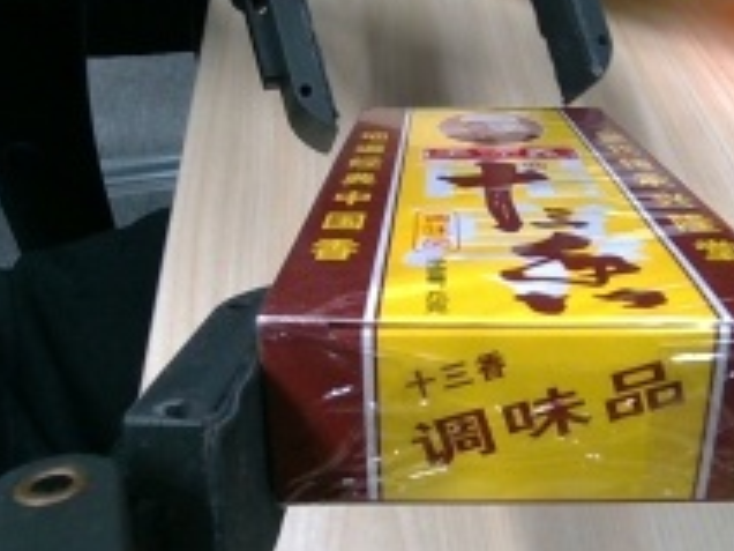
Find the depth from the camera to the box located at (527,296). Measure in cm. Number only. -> 7.9
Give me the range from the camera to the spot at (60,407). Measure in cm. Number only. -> 31.7
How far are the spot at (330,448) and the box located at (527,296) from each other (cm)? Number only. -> 2.6
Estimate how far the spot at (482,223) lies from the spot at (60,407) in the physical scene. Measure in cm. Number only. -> 26.5
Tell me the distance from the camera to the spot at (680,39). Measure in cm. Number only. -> 31.1
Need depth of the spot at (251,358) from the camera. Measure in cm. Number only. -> 7.8
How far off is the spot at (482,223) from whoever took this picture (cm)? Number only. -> 9.8
